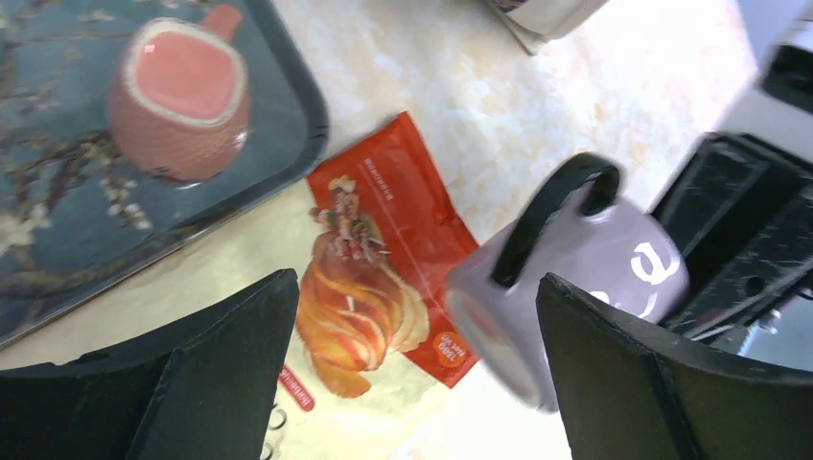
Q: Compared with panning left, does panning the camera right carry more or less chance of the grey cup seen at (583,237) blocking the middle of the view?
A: more
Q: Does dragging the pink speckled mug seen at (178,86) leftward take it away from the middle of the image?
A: yes
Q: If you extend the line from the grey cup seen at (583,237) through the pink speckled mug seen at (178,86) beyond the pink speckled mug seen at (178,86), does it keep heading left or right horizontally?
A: left
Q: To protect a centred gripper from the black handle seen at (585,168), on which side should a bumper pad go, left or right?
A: right
